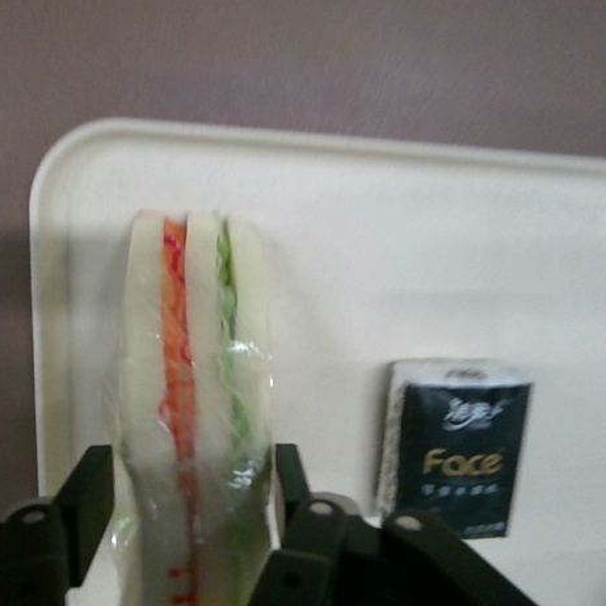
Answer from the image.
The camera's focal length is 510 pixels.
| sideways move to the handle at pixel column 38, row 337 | Not visible |
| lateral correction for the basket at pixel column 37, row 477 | Basket not found |
| the sandwich at pixel column 198, row 370 up/down from approach axis (gripper frame) | 3.1 cm up |
